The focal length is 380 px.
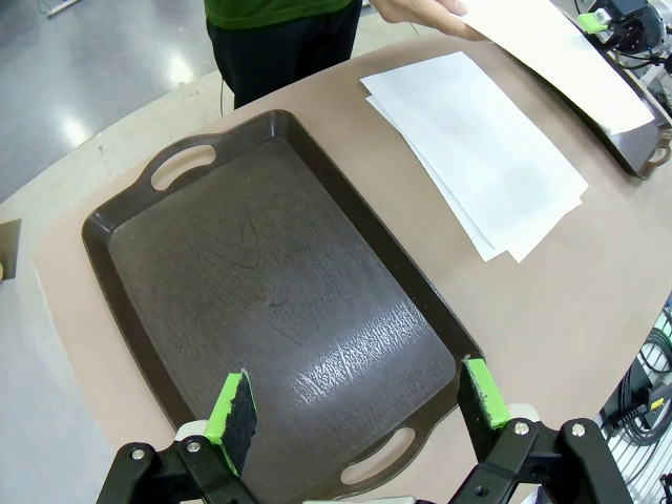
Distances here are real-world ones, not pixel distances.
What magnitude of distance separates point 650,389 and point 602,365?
27.8 cm

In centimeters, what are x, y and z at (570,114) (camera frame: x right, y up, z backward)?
(40.9, 24.4, -53.6)

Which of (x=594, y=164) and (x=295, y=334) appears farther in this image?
(x=594, y=164)

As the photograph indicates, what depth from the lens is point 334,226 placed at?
1.358 feet

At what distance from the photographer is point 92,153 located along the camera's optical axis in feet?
4.58

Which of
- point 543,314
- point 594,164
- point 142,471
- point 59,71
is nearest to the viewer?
point 142,471

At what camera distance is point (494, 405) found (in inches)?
4.07

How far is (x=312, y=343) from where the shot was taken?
0.37 metres

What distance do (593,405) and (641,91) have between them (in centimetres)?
67.3

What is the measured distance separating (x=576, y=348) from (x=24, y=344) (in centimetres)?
167.3

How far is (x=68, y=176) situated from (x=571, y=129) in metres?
1.76

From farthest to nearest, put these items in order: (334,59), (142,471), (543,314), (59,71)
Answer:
(59,71)
(334,59)
(543,314)
(142,471)

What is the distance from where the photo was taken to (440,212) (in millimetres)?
439

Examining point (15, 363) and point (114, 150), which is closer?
point (15, 363)

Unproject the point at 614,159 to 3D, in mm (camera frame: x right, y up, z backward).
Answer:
(486, 168, -515)

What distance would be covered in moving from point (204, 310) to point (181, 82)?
5.206 feet

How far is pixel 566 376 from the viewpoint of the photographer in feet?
1.26

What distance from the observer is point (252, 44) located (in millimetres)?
627

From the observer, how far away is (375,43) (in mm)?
1676

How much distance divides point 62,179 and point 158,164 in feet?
4.53

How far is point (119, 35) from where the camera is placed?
65.43 inches

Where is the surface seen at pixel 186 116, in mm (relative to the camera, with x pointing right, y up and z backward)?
(-642, 610, -1494)

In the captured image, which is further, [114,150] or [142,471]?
[114,150]
